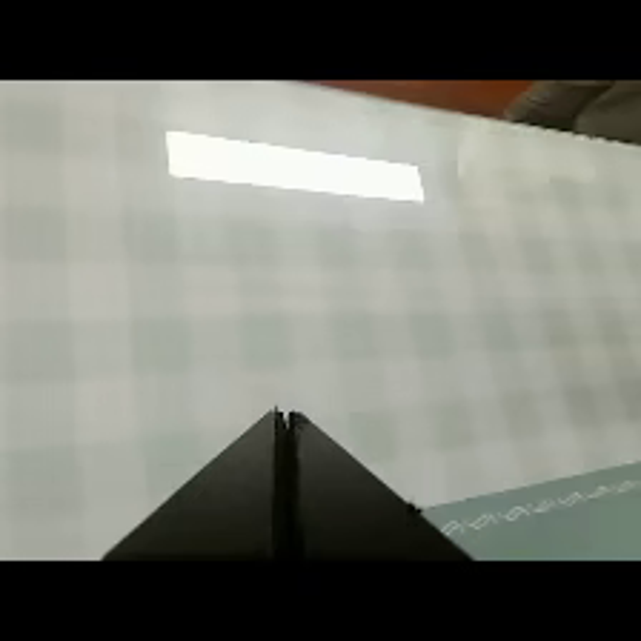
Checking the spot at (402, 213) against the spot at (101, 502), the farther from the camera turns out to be the spot at (402, 213).
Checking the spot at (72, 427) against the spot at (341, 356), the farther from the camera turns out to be the spot at (341, 356).
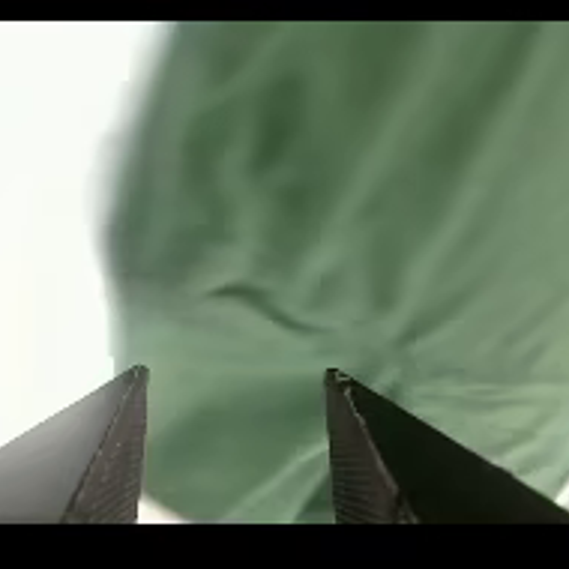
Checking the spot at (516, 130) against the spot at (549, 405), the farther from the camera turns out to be the spot at (549, 405).
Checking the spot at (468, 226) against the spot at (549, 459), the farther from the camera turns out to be the spot at (549, 459).
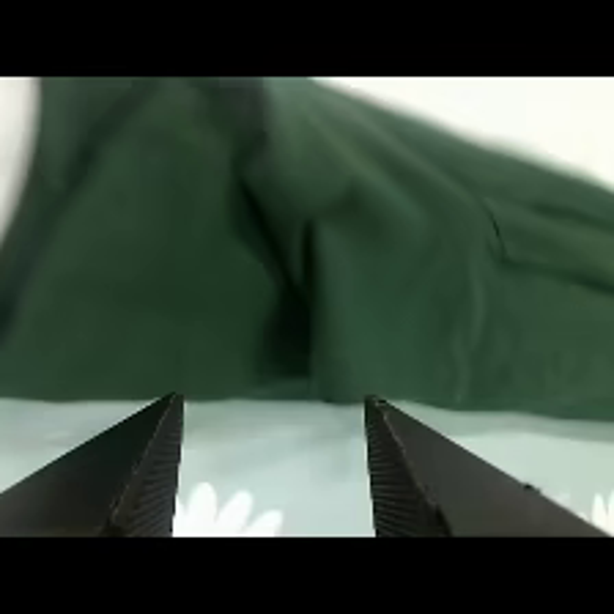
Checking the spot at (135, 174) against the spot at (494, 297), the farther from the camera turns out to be the spot at (494, 297).
